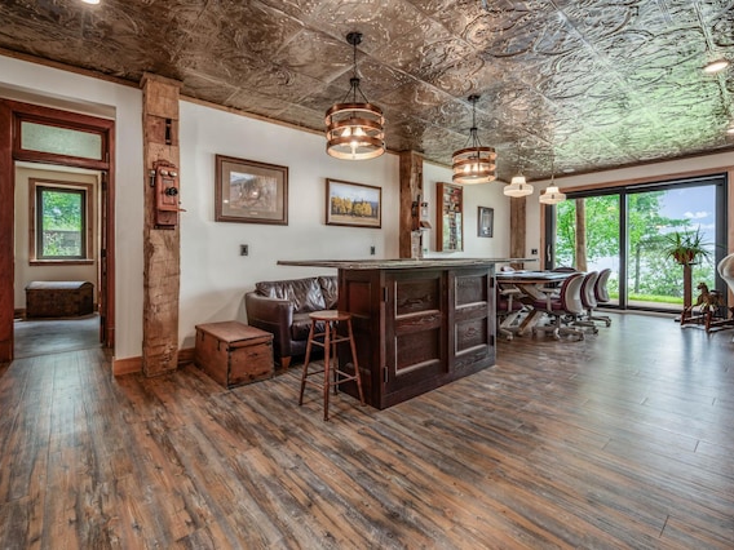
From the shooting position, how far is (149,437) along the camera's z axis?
2.17m

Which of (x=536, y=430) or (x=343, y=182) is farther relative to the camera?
(x=343, y=182)

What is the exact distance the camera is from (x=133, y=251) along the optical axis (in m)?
3.45

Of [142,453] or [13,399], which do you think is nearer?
[142,453]

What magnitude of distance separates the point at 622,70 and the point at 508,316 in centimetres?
329

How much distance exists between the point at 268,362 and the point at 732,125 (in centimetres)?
662

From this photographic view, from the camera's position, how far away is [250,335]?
325 centimetres

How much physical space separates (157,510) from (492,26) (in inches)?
144

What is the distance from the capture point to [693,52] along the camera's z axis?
3.22m

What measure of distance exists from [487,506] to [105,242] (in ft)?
15.8

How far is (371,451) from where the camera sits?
2.08 meters

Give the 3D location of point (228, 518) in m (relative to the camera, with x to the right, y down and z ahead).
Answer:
(-0.59, 1.03, 1.51)

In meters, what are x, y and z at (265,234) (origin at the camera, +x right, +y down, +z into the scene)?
(-1.25, -0.50, 4.40)

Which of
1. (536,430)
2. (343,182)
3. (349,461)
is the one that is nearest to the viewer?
(349,461)

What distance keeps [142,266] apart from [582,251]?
8011 mm

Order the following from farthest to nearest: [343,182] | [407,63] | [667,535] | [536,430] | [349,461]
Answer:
[343,182] > [407,63] > [536,430] > [349,461] > [667,535]

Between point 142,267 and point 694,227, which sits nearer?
point 142,267

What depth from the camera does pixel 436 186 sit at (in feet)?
22.3

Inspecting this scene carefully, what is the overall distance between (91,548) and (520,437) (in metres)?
2.21

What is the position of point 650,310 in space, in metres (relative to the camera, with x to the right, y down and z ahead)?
(5.28, 0.66, 7.05)

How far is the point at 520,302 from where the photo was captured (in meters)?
5.33

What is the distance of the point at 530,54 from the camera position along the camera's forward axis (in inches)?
125

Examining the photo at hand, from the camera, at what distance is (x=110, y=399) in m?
2.74
